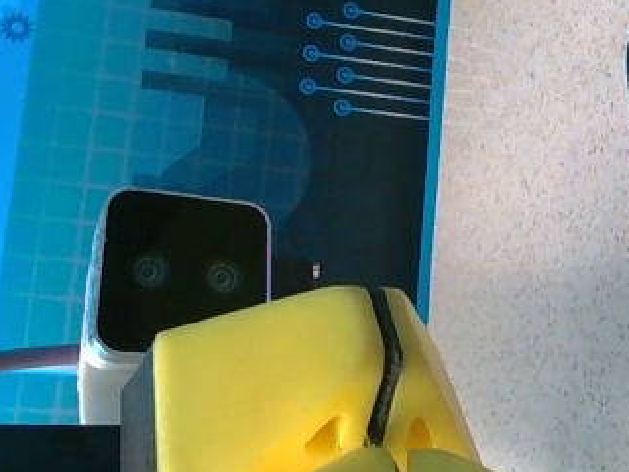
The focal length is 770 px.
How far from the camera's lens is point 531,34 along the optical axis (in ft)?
1.777

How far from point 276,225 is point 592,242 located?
430 millimetres

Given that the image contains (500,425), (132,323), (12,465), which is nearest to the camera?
(12,465)

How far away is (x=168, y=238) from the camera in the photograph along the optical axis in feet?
0.646

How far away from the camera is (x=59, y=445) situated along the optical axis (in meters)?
0.161

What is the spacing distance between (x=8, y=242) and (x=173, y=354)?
2.325ft

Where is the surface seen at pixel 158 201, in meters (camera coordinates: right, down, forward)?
(-0.039, -0.009, 0.200)

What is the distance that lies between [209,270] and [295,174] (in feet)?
2.027

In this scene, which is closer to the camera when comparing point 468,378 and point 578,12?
point 578,12

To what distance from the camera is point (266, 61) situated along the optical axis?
0.815 metres

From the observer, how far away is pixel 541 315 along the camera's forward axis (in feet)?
1.584

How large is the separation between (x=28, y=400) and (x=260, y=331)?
0.714 metres

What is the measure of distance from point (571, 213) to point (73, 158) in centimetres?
51.5

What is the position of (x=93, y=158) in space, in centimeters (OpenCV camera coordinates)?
(-21.7, -7.8, 78.5)

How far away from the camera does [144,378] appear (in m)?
0.122

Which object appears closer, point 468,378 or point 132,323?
point 132,323

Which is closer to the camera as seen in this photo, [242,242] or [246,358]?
[246,358]

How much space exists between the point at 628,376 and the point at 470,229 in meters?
0.274

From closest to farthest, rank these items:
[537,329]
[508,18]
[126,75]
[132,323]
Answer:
[132,323] → [537,329] → [508,18] → [126,75]

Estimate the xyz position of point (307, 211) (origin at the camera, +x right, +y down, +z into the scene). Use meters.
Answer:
(-0.006, -0.026, 0.811)

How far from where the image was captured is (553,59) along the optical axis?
0.501m

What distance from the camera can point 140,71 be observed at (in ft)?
2.614

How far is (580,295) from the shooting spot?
1.419 ft
